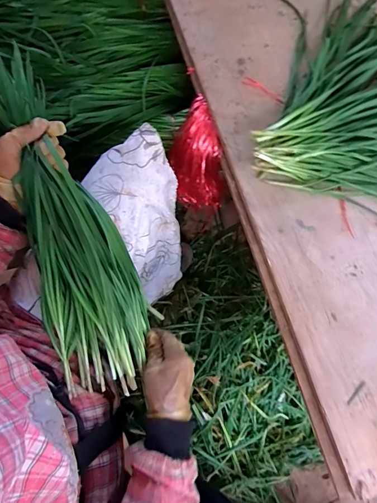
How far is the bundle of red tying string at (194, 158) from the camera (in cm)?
59.6
